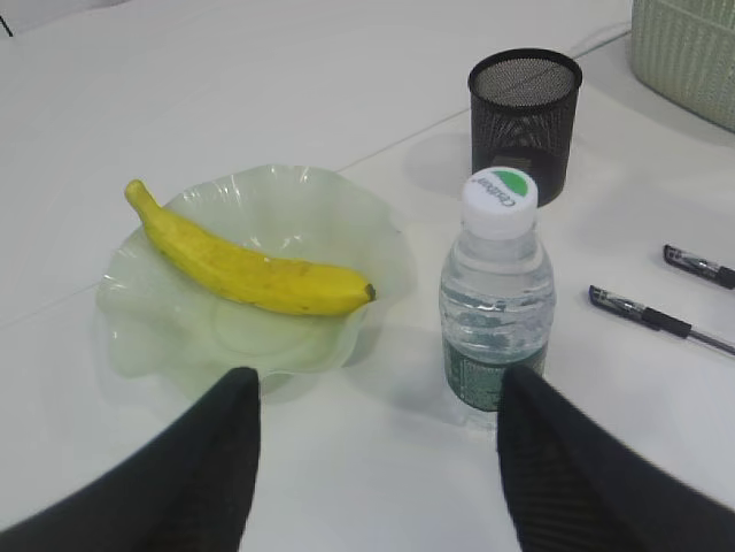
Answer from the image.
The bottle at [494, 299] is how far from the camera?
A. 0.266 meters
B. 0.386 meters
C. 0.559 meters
A
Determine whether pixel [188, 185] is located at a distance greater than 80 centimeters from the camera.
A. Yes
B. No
B
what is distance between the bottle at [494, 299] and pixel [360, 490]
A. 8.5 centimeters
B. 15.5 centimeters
B
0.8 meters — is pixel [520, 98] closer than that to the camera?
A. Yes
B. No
A
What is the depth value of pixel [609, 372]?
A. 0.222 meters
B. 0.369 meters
B
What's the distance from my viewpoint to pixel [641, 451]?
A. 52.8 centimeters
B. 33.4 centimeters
B
